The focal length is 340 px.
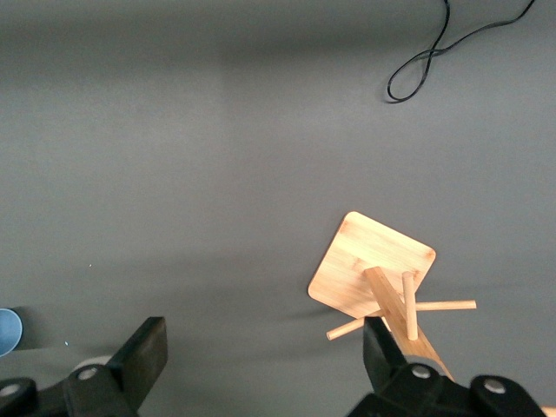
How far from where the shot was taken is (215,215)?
558 millimetres

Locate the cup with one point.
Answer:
[7, 331]

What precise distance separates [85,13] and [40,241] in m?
0.39

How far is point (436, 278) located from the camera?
55.6cm

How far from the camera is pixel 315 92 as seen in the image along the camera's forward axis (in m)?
0.52

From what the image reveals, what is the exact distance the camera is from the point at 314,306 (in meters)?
0.57

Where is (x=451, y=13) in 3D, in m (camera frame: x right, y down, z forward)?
(0.252, -0.290, 0.491)

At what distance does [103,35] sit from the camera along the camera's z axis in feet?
1.71

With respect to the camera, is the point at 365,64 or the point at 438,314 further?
the point at 438,314

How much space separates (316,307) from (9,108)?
1.989 ft

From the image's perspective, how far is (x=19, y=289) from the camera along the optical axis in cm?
59.7

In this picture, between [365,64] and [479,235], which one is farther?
[479,235]

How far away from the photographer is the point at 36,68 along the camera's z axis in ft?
1.75

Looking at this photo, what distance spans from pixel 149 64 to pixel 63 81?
0.14 metres

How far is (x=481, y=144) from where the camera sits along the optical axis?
0.52 metres

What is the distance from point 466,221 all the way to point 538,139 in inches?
6.36

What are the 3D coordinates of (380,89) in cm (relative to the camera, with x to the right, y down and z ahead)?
(15.3, -18.4, 51.3)

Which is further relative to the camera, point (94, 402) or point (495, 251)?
point (495, 251)
